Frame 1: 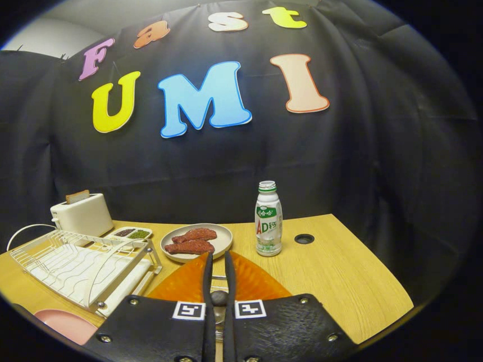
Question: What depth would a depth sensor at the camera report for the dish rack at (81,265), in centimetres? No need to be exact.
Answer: About 29 cm

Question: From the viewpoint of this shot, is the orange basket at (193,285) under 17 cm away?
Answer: Yes

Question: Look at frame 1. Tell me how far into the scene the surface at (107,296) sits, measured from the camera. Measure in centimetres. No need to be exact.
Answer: About 16 cm

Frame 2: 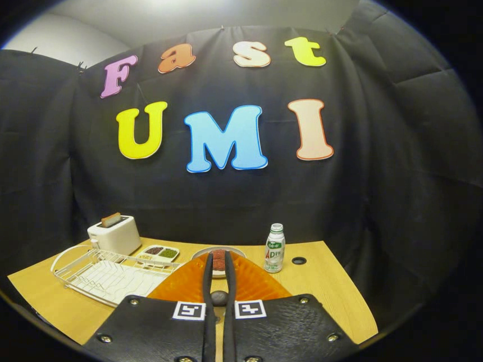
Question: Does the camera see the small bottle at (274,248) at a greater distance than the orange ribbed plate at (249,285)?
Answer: Yes

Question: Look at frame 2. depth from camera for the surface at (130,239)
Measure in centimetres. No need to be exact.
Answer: About 63 cm

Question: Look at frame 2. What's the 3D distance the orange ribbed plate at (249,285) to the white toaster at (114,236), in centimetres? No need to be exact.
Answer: About 67 cm

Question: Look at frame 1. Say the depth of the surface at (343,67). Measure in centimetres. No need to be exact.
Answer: About 51 cm

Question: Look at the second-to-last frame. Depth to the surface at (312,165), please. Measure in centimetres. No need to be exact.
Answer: About 59 cm

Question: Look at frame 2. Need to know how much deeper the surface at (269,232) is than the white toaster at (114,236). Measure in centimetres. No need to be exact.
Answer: About 23 cm

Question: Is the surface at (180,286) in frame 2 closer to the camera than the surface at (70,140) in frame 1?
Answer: Yes

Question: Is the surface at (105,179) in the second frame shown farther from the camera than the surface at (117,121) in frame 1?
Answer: Yes

